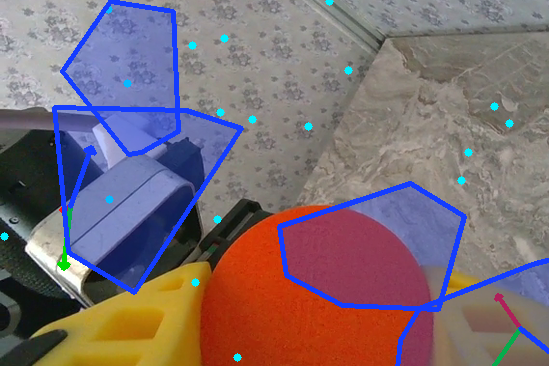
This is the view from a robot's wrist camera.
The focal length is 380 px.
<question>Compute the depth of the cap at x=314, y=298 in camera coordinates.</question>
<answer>7.4 cm.</answer>
